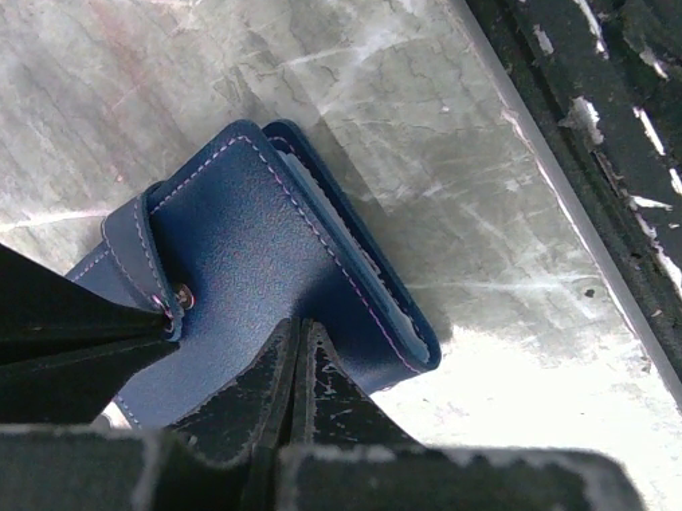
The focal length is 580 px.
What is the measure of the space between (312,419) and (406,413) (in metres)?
0.089

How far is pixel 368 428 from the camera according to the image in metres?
0.080

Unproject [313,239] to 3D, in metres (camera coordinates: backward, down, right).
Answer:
(-0.139, -0.004, -0.007)

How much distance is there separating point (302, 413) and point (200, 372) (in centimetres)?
9.0

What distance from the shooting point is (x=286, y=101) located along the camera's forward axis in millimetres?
143

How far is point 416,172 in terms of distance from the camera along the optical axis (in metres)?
0.137

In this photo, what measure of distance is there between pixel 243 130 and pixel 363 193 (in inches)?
1.29

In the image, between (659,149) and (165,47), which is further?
(165,47)

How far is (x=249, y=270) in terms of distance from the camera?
149mm

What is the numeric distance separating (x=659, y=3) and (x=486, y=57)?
1.26 inches

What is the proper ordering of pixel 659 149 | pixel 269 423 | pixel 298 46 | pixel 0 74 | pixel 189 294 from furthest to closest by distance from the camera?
pixel 0 74
pixel 189 294
pixel 298 46
pixel 659 149
pixel 269 423

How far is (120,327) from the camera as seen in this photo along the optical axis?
0.140 m

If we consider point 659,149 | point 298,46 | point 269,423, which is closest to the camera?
point 269,423

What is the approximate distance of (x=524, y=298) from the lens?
0.454 feet

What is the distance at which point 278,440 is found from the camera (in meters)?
0.074

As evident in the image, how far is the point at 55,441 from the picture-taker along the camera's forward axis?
33mm

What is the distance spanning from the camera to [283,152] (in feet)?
0.472

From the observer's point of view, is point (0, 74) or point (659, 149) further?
point (0, 74)

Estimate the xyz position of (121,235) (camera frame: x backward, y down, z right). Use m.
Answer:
(-0.156, -0.005, -0.060)

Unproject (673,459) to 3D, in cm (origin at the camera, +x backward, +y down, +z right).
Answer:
(-13.9, 4.9, 8.0)

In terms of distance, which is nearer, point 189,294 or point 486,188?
point 486,188

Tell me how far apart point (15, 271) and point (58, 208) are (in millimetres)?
86
